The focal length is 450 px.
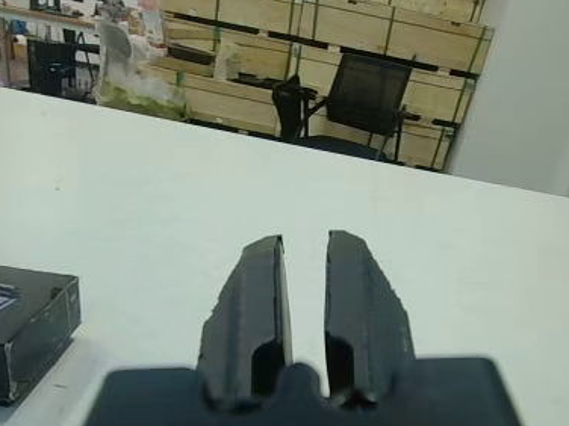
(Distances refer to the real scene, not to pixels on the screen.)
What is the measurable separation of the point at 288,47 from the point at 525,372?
2.90 meters

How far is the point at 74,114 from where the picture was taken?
27.25 inches

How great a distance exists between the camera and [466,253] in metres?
0.40

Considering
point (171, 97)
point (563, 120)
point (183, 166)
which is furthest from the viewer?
point (171, 97)

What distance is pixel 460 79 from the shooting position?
2714 millimetres

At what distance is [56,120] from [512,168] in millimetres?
2499

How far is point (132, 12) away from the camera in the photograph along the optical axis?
3072mm

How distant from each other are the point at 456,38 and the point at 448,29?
0.07m

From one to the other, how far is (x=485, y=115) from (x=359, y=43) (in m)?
0.86

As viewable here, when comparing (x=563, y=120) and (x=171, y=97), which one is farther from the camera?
(x=171, y=97)

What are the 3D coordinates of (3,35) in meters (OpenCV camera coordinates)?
(-2.069, -1.302, 3.590)

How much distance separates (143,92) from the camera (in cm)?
273.9

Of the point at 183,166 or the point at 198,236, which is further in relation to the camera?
the point at 183,166

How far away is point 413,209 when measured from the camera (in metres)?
0.52

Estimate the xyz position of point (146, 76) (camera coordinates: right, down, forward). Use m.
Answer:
(-0.813, -0.799, 2.814)

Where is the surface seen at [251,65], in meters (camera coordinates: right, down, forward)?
(-0.202, -0.931, 3.001)

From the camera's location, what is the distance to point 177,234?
1.122 ft

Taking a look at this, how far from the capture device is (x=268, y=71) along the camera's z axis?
9.782 feet

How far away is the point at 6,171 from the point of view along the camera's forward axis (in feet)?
1.35

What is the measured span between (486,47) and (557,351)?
277.0 cm

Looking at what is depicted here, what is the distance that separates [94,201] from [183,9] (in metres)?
2.97

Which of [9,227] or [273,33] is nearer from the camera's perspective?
[9,227]

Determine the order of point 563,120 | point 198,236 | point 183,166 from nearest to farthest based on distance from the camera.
point 198,236
point 183,166
point 563,120
